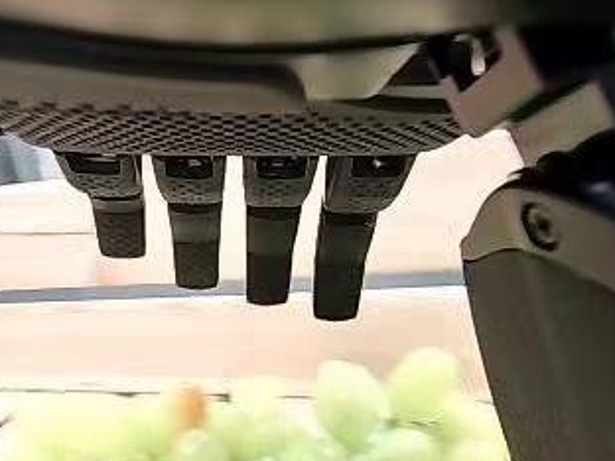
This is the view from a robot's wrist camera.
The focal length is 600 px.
Distance of the point at 24,355 from camera < 6 in? Return JSON.
=> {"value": false}
Distance of the point at 91,91 from camera < 5 in? Return JSON.
=> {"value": true}
Distance of the point at 184,416 from camera < 3 in? Return JSON.
=> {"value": false}
Distance of the point at 211,357 from camera < 8 in? Return JSON.
=> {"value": false}
Distance of the point at 468,107 from camera < 3.4 in? Return JSON.
=> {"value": true}
Distance of the point at 454,306 from camera < 28 in? Return JSON.
=> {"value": true}
I'm wondering how far the point at 375,201 is from the point at 468,107. Give it in inches. Return JSON.
=> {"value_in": 3.1}
